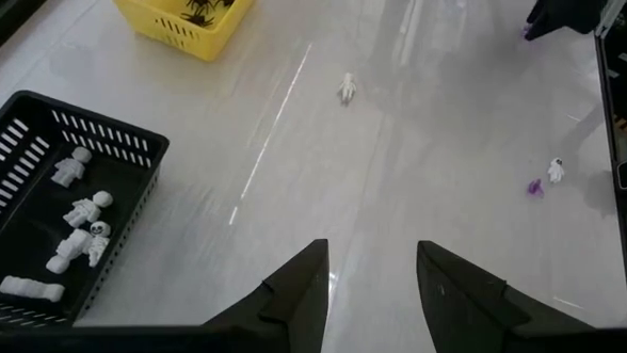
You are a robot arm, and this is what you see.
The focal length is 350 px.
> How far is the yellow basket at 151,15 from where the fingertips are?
Roughly 34.9 cm.
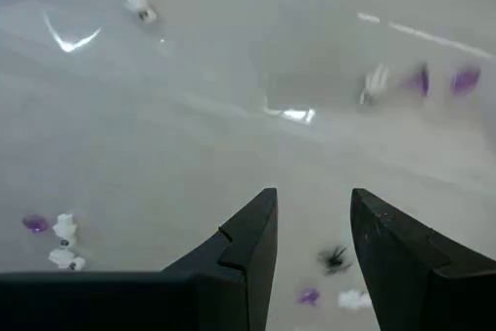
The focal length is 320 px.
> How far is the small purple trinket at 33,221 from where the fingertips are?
Roughly 36.2 cm.
